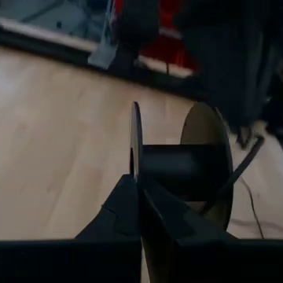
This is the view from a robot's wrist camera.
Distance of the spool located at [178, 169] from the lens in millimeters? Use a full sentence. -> Judging by eye, the spool located at [178, 169] is 128 millimeters from the camera.
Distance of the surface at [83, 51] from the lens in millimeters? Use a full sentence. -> Judging by eye, the surface at [83, 51] is 621 millimeters from the camera.
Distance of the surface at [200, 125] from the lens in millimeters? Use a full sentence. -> Judging by eye, the surface at [200, 125] is 143 millimeters from the camera.
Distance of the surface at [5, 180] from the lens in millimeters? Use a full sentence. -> Judging by eye, the surface at [5, 180] is 296 millimeters from the camera.
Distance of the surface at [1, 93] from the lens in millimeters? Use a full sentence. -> Judging by eye, the surface at [1, 93] is 428 millimeters from the camera.
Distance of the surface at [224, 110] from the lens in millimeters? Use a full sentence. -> Judging by eye, the surface at [224, 110] is 146 millimeters from the camera.
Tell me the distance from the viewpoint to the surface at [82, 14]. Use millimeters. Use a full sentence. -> The distance between the lens and the surface at [82, 14] is 3123 millimeters.
